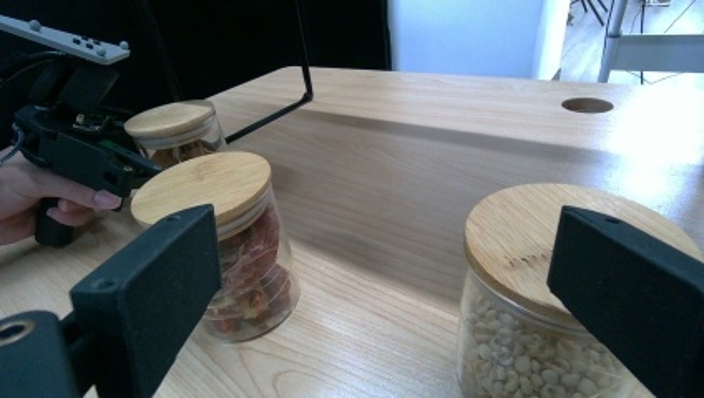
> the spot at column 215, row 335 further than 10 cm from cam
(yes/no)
Yes.
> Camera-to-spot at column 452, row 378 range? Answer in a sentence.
That's 16.6 cm.
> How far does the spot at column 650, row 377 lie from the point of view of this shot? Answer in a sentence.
It's about 6.4 cm away.
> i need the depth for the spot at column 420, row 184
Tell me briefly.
Somewhere near 30.8 cm.
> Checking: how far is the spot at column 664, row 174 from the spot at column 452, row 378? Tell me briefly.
Straight line: 24.7 cm.
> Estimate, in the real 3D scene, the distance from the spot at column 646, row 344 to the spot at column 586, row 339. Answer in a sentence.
That's roughly 3.8 cm.
